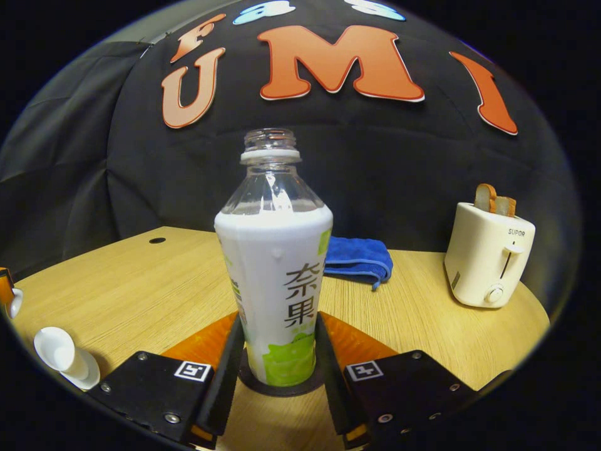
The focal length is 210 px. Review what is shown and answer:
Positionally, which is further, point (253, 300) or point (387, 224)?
point (387, 224)

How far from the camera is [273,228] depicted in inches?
2.75

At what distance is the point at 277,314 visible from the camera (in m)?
0.082

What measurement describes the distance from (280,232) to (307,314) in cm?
5.3

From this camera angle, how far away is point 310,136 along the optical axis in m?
0.360

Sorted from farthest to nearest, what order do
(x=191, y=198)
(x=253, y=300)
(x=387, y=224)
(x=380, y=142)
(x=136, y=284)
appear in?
(x=191, y=198)
(x=387, y=224)
(x=380, y=142)
(x=136, y=284)
(x=253, y=300)

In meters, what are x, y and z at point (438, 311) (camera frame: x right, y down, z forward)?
(0.202, 0.133, 0.210)

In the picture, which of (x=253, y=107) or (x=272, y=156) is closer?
(x=272, y=156)

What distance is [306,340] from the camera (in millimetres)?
99

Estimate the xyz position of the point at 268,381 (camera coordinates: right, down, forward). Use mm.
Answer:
(-19, 133, 106)

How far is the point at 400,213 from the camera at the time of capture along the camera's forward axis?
1.235ft

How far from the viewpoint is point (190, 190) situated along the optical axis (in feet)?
1.610

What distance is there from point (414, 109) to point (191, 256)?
0.574 m

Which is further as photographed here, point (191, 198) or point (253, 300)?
point (191, 198)

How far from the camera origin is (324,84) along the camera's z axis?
0.303 meters

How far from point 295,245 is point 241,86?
19.20 inches

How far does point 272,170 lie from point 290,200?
1.9cm

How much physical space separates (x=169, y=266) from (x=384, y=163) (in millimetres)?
479

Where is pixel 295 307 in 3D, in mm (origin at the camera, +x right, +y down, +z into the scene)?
(-2, 42, 83)

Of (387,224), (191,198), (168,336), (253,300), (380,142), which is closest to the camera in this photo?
(253,300)

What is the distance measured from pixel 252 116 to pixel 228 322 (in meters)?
0.437

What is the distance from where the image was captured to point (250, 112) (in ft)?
1.215

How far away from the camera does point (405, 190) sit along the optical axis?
35.3cm
